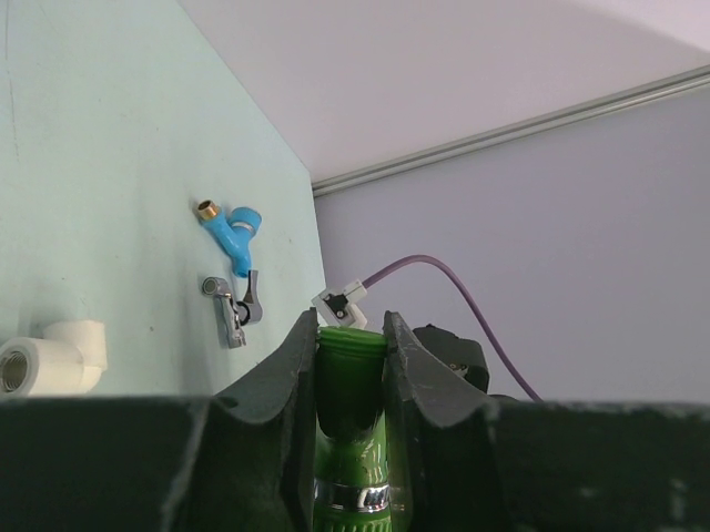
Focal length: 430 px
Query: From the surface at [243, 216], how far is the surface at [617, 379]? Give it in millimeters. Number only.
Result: 728
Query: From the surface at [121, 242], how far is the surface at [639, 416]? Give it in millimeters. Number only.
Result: 400
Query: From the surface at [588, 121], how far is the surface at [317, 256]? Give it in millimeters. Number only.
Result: 665
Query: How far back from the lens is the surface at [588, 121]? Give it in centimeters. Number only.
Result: 94.8
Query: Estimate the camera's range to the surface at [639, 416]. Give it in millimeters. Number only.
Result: 35
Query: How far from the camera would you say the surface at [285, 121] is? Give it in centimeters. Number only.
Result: 83.3
